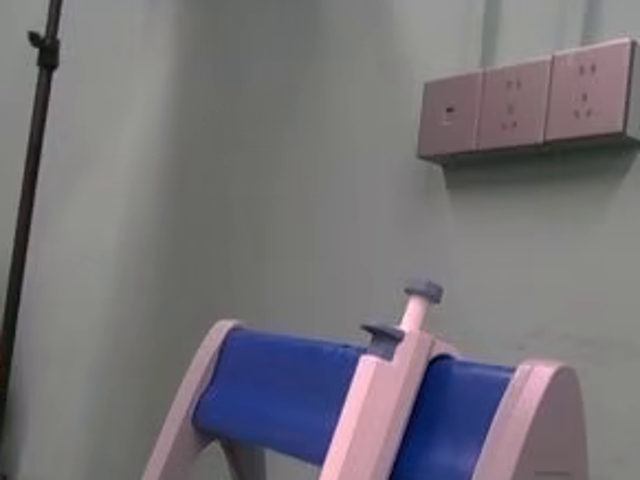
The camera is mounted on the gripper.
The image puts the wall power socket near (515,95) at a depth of 86.2 centimetres.
